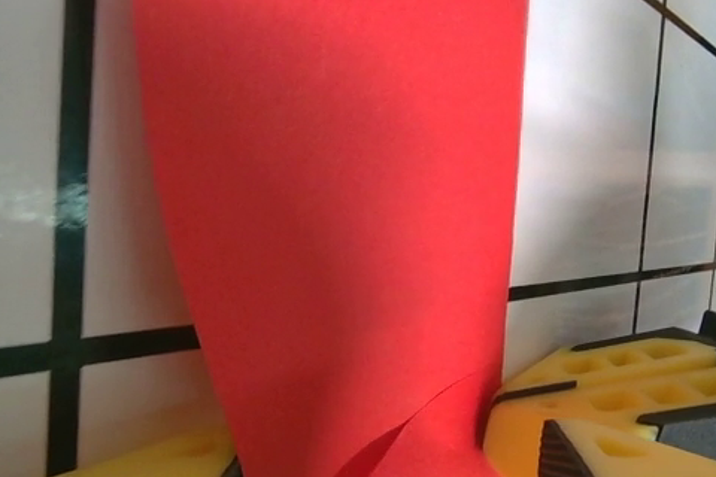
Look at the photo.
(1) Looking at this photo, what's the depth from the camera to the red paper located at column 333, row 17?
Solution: It's about 10.1 centimeters away.
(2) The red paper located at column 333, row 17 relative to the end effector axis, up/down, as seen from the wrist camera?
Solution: Jog 6.0 centimeters up.
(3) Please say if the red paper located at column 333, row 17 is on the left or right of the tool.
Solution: Looks like left.
